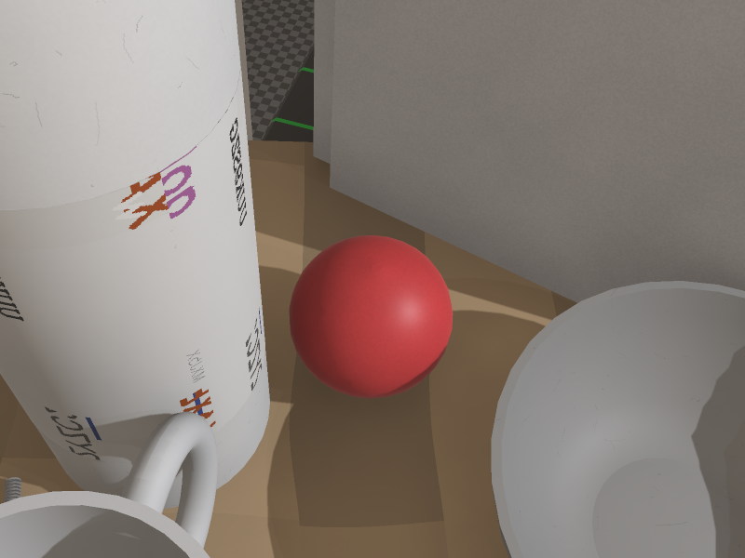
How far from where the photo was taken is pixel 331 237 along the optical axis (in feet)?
1.071

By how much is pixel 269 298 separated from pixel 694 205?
0.158m

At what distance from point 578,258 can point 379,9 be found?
118mm

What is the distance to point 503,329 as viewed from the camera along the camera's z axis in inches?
12.01

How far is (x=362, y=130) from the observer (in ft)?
1.005

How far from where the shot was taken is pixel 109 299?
15.9 centimetres

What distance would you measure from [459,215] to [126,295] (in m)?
0.178

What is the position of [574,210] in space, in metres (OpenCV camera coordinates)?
(0.073, -0.025, 0.280)

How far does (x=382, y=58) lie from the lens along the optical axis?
27.5 cm

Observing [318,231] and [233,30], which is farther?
[318,231]

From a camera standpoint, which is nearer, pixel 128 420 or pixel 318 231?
pixel 128 420

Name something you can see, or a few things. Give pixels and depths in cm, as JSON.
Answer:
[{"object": "ball", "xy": [371, 316], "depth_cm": 24.2}]

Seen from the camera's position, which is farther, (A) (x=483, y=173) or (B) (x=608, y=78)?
(A) (x=483, y=173)

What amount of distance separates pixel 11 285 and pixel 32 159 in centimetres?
3.7

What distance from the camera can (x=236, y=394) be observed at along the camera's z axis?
0.740 feet

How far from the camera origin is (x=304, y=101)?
14.78 inches

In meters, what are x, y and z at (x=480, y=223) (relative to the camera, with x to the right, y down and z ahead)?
(0.043, -0.022, 0.311)

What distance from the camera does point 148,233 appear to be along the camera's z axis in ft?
0.492
